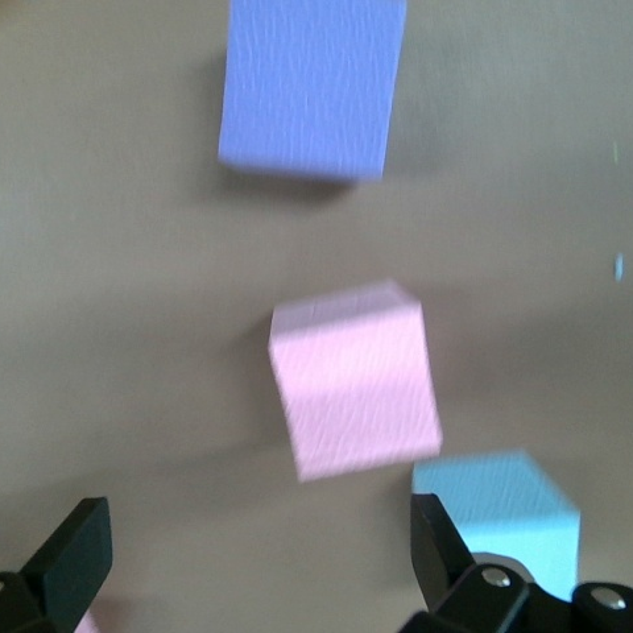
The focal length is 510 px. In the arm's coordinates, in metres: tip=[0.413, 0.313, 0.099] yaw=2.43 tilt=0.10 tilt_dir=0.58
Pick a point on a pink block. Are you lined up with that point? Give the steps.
Pink block: pixel (348, 350)
Going straight down, the gripper lands at: (277, 391)
Error right in the picture ~ 0.031 m
Error up in the picture ~ 0.040 m
Picture right, in the arm's axes = (cos(yaw), sin(yaw)) = (cos(2.43), sin(2.43)) = (-0.757, 0.653)
Picture up, in the arm's axes = (-sin(yaw), cos(yaw)) = (-0.653, -0.757)
Move = error right * picture right + error up * picture up = 0.031 * (-0.757, 0.653) + 0.040 * (-0.653, -0.757) = (-0.050, -0.010) m
Goal = tip + move = (0.413, 0.313) + (-0.050, -0.010) = (0.363, 0.303) m
Distance to move = sqrt((-0.050)**2 + (-0.010)**2) = 0.051 m
Lined up (within 0.02 m)? 0.051 >= 0.02, so no
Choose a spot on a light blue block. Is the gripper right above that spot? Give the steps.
Light blue block: pixel (310, 79)
Going straight down, the gripper lands at: (277, 391)
Error right in the picture ~ 0.017 m
Error up in the picture ~ 0.136 m
Picture right, in the arm's axes = (cos(yaw), sin(yaw)) = (cos(2.43), sin(2.43)) = (-0.757, 0.653)
Picture up, in the arm's axes = (-sin(yaw), cos(yaw)) = (-0.653, -0.757)
Move = error right * picture right + error up * picture up = 0.017 * (-0.757, 0.653) + 0.136 * (-0.653, -0.757) = (-0.102, -0.092) m
Goal = tip + move = (0.413, 0.313) + (-0.102, -0.092) = (0.311, 0.221) m
Distance to move = sqrt((-0.102)**2 + (-0.092)**2) = 0.137 m
Lined up (within 0.02 m)? 0.137 >= 0.02, so no
